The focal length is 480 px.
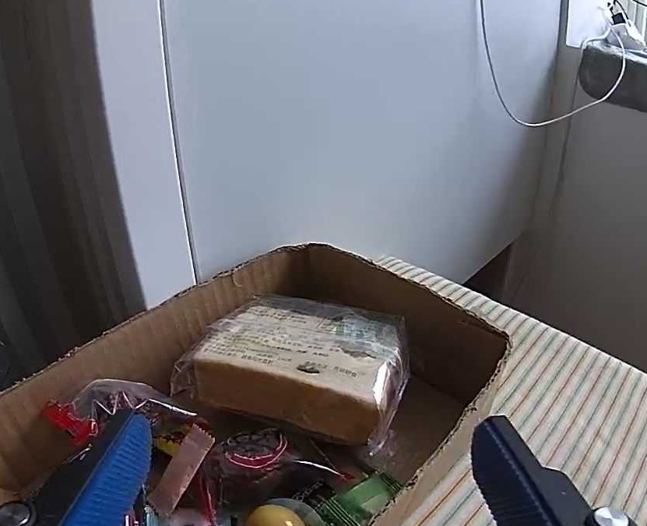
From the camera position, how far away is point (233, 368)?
23.0cm

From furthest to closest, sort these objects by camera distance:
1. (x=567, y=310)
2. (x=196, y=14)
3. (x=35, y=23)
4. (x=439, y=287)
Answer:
(x=567, y=310) > (x=439, y=287) > (x=35, y=23) > (x=196, y=14)

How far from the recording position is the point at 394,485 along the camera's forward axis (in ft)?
0.717

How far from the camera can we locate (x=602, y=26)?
716 millimetres

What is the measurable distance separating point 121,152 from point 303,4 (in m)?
0.145

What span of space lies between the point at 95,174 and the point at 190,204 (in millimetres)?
57

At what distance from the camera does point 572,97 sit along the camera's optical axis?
1.976 ft

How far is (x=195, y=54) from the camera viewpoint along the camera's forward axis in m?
0.226

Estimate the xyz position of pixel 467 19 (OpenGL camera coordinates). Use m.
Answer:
(0.137, 0.232, -0.400)

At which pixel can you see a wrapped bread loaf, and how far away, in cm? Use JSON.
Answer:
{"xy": [297, 368], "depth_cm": 22.7}

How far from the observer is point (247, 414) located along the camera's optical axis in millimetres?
232

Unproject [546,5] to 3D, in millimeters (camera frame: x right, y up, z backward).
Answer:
(297, 344, -519)

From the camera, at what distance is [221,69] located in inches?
9.55

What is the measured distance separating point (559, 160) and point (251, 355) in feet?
2.032

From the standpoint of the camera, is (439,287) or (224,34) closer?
(224,34)

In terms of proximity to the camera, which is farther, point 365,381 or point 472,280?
point 472,280

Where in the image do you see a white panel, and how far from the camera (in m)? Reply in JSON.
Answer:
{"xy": [344, 33], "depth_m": 0.299}

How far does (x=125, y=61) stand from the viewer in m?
0.194

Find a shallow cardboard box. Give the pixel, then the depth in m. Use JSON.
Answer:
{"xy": [165, 321], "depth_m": 0.263}

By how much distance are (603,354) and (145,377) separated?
1.017 ft
